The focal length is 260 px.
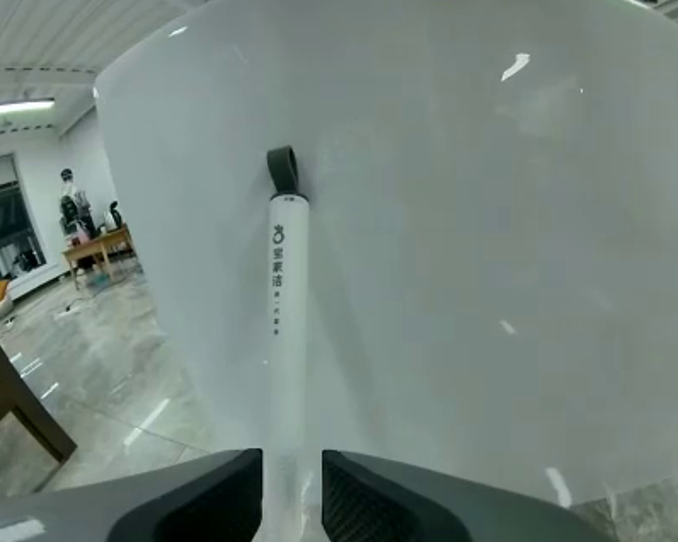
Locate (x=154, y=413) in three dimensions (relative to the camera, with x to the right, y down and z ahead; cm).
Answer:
(-44.2, 33.4, 45.6)

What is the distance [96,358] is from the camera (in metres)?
0.680

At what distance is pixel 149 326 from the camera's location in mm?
899

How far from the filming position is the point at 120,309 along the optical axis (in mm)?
1149

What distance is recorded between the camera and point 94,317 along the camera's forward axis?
1.076m

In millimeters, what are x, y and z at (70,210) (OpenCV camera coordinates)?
(-3868, -1127, 2619)

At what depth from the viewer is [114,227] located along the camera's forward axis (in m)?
1.894

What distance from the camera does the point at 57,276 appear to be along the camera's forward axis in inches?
113.85

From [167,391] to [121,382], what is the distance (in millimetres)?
211

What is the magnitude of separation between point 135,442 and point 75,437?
0.218 meters

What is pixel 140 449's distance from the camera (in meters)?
0.357

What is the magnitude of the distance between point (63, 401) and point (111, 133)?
90.1cm

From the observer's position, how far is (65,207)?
8.370 ft

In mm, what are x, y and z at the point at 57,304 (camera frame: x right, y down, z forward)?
(-2578, 179, 1521)

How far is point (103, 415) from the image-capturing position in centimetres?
43.2
